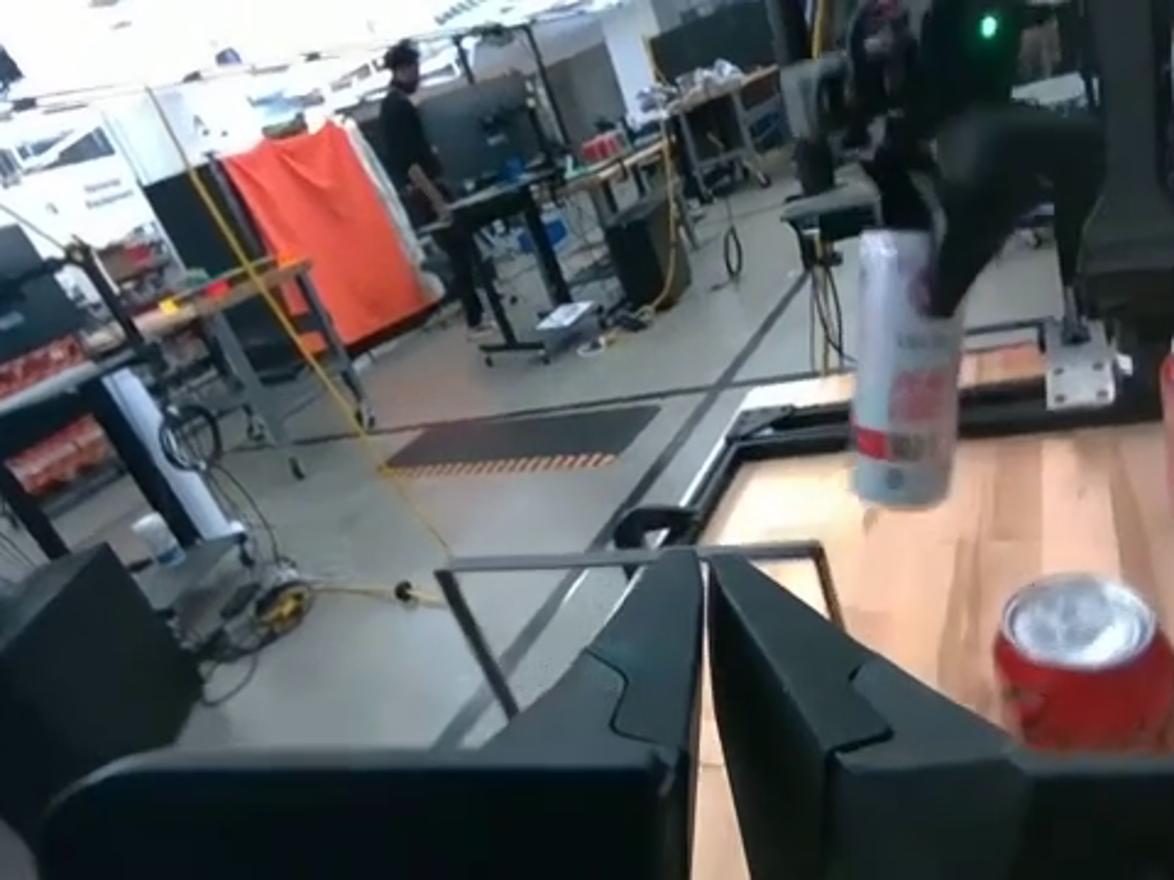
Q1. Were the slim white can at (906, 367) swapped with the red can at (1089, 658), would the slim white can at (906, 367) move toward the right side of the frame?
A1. Yes

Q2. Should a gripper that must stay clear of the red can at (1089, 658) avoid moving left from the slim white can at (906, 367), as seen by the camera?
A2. No

